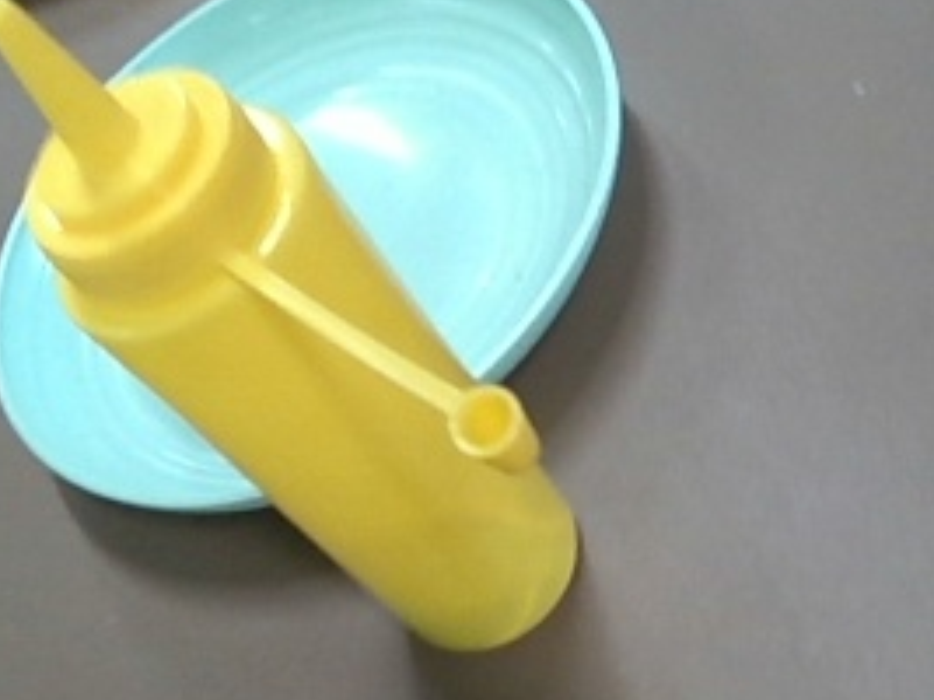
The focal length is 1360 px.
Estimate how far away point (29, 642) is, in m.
0.372
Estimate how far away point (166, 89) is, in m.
0.209
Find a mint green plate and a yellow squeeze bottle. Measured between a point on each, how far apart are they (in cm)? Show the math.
Mint green plate: at (439, 68), depth ≈ 40.7 cm
Yellow squeeze bottle: at (215, 264), depth ≈ 20.5 cm
Gap across the image ≈ 9.1 cm
Depth gap = 40.7 - 20.5 = 20.2 cm
Total distance = √(gap across the image² + depth gap²) = √(9.1² + 20.2²) = 22.2 cm
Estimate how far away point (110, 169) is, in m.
0.203
